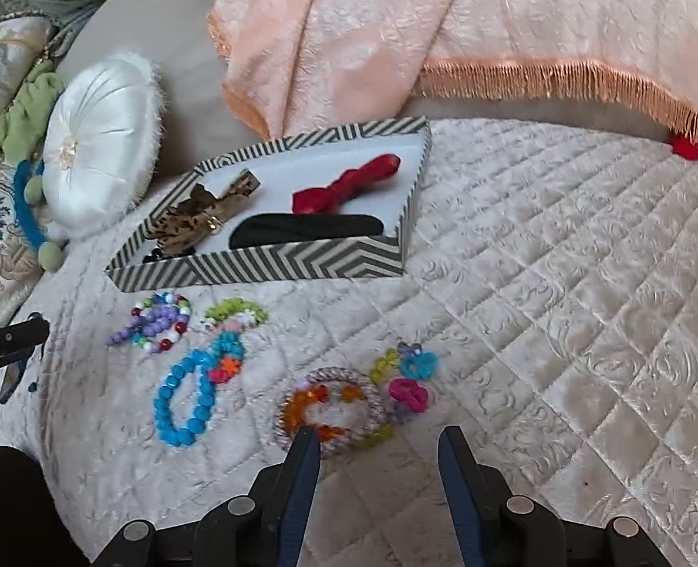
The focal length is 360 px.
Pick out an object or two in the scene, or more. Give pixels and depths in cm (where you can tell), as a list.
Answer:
- black band [306, 225]
- orange ring bracelet [332, 413]
- striped tray [312, 265]: 25.8 cm
- red bow [347, 187]: 32.0 cm

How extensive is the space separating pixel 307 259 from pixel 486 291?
4.85 inches

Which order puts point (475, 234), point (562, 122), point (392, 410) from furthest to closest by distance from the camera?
point (562, 122)
point (475, 234)
point (392, 410)

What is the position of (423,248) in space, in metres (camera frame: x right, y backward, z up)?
(0.055, -0.264, 0.027)

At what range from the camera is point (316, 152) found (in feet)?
1.434

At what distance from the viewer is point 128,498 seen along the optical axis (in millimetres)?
173

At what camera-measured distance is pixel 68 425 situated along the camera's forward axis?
23.9cm

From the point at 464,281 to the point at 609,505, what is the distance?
6.34 inches

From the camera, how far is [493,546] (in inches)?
2.26

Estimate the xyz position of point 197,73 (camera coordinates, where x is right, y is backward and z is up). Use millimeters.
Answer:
(-278, -544, 397)

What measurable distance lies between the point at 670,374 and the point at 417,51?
0.429m

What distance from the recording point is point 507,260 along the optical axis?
0.233 meters

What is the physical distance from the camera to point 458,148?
0.378 meters

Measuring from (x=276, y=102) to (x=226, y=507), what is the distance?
551 millimetres

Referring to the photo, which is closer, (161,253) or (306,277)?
(306,277)

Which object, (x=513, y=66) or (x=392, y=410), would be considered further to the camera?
(x=513, y=66)

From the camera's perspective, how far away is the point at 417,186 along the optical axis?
30.2 centimetres

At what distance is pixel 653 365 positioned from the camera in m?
0.143
